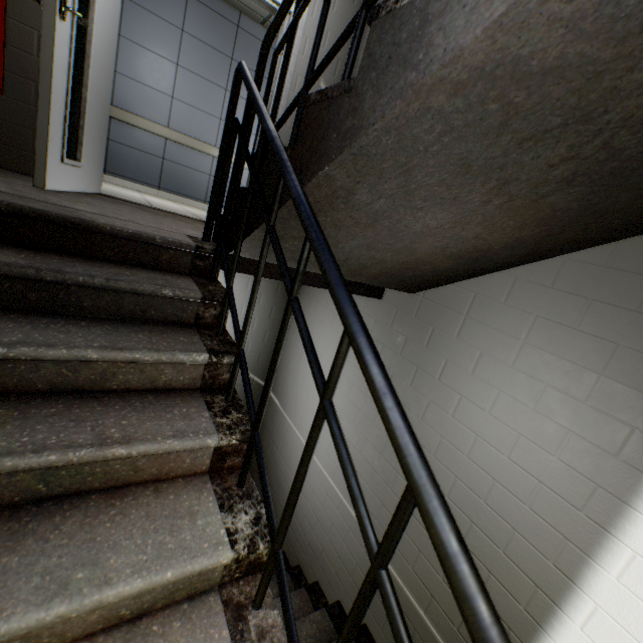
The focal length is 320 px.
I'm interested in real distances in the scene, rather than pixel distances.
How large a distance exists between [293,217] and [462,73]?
2.54 feet

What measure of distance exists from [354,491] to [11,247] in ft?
5.39

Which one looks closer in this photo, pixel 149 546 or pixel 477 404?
pixel 149 546

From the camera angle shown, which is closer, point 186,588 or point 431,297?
point 186,588

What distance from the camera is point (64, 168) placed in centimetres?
212

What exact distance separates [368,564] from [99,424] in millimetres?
2625

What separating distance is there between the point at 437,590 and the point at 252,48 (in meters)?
7.82

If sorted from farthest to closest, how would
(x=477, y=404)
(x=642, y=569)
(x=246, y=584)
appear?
(x=477, y=404), (x=642, y=569), (x=246, y=584)

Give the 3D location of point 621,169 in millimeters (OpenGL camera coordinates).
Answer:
(962, 488, -1031)

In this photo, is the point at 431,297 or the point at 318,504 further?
the point at 318,504

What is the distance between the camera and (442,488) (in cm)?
221

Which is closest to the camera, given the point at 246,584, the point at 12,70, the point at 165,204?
the point at 246,584

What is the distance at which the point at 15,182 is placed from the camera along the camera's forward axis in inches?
76.2

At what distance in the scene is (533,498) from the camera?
5.80 ft

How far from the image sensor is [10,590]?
2.40ft

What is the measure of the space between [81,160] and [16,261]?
1.56m

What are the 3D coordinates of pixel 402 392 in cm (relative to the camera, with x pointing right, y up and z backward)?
(65, -57, -258)

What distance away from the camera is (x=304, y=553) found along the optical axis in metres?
3.44

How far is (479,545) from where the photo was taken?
6.49 feet

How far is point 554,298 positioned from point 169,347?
1.97 metres

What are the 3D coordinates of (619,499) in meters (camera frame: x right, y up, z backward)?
(1.38, -0.83, -1.49)

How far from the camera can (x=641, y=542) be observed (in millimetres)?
1418

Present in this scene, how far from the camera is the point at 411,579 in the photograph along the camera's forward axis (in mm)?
2348
